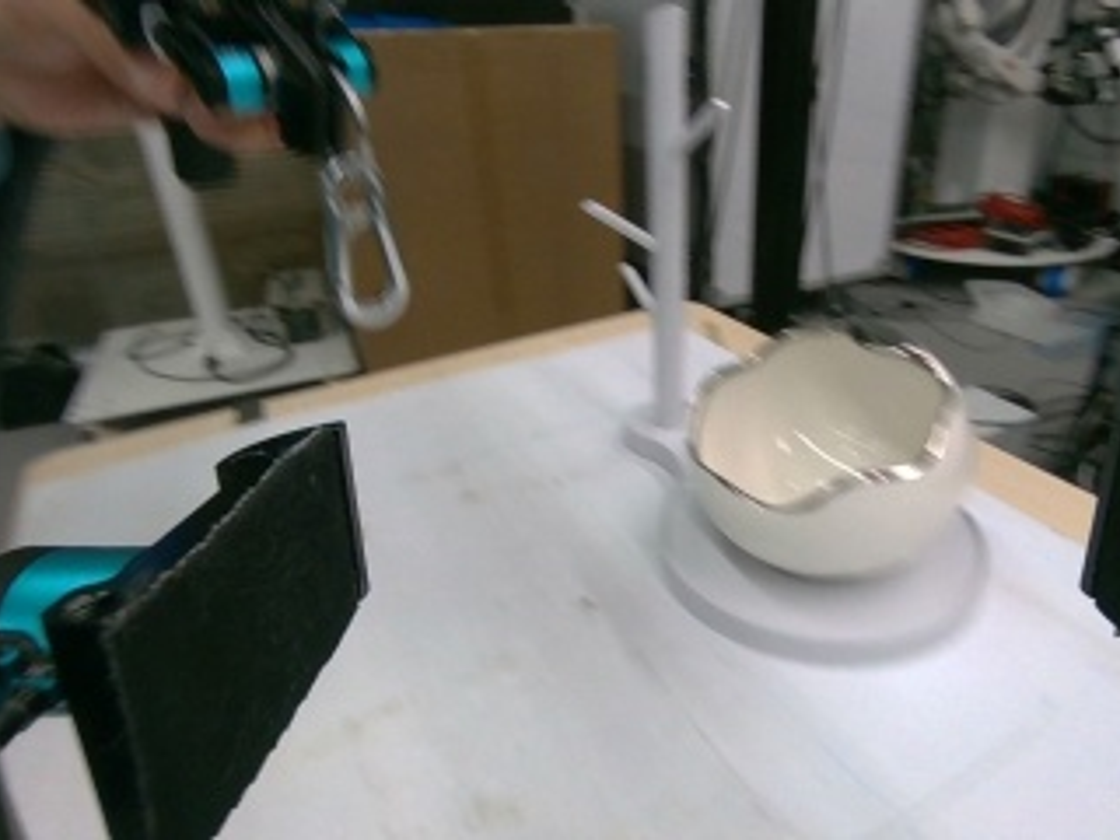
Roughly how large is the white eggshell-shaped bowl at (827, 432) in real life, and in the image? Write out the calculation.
Physical size ≈ 12.8 cm
Opposite edges: (689, 445), (972, 462)
Size in pixels = √((972 − 689)² + (462 − 445)²) = 284 px
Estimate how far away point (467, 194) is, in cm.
189.7
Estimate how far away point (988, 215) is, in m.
2.799
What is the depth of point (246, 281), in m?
2.568
